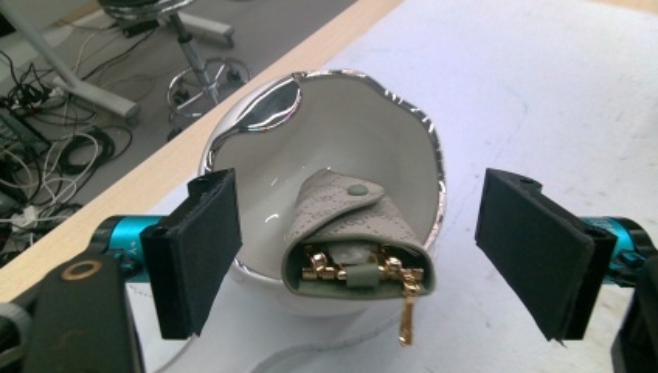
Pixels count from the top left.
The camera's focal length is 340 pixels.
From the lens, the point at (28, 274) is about 28.0 centimetres away.
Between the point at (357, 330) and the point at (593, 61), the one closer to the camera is the point at (357, 330).
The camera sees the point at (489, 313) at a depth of 20.9 centimetres.
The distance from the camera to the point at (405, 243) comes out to 13.2 centimetres.
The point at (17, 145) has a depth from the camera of 118.5 centimetres.
